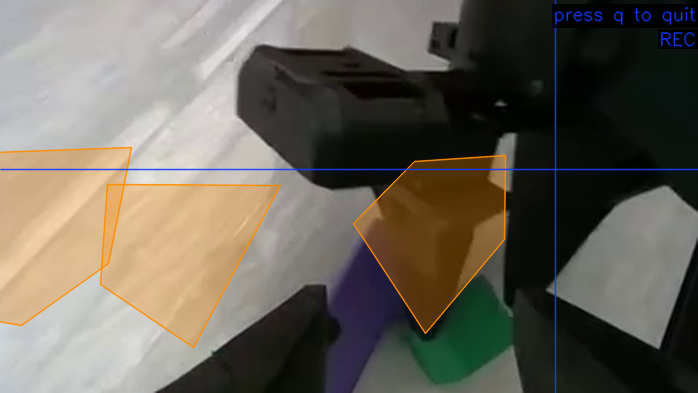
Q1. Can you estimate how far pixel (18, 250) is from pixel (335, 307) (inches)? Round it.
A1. about 5 in

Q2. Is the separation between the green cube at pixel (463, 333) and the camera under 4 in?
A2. no

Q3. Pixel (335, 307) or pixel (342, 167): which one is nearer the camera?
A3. pixel (342, 167)

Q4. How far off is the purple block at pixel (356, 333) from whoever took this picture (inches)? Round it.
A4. about 9 in

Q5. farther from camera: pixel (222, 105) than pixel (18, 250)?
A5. yes

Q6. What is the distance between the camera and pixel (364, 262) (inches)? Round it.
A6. about 9 in

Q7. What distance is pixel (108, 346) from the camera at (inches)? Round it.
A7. about 8 in

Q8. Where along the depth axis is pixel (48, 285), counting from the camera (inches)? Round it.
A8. about 8 in

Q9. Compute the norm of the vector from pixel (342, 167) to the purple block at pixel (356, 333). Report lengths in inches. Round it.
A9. about 4 in

